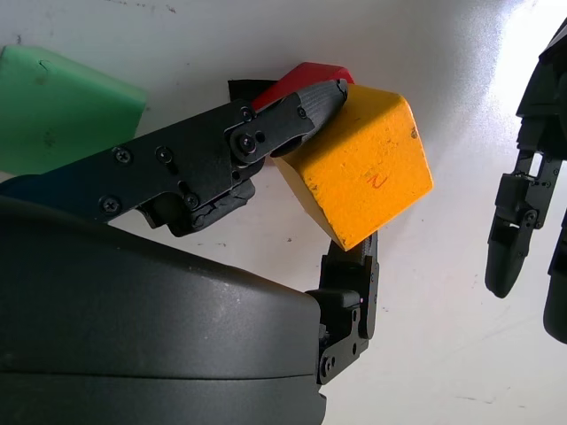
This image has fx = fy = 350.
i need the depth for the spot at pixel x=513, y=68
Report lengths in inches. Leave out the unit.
9.9
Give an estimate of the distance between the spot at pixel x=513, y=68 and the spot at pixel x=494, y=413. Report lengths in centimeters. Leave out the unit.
49.0
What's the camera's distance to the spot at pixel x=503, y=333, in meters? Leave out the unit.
0.416
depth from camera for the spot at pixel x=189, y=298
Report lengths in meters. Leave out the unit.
0.063
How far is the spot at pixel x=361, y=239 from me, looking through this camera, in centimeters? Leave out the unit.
14.5
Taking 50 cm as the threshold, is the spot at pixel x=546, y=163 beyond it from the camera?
no
